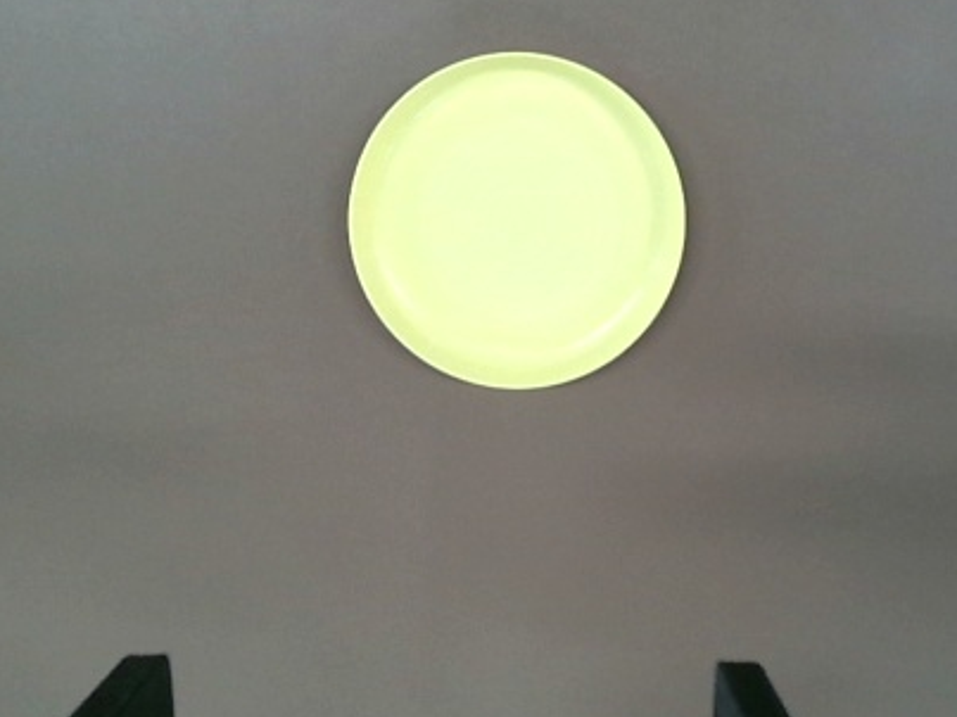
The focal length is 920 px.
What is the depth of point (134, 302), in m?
0.54
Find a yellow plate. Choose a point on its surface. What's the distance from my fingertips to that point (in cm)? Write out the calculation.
Where the fingertips would meet: pixel (453, 684), depth ≈ 16.4 cm
Yellow plate: pixel (516, 193), depth ≈ 51.7 cm
Ahead = object depth − fingertip depth = 51.7 − 16.4 = 35.3 cm
Right of the fingertips ≈ 1.2 cm
Down from the fingertips ≈ -14.8 cm
Distance = √(ahead² + right² + down²) = √(35.3² + 1.2² + (-14.8)²) = 38.3 cm
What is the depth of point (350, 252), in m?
0.53
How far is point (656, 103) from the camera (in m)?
0.50
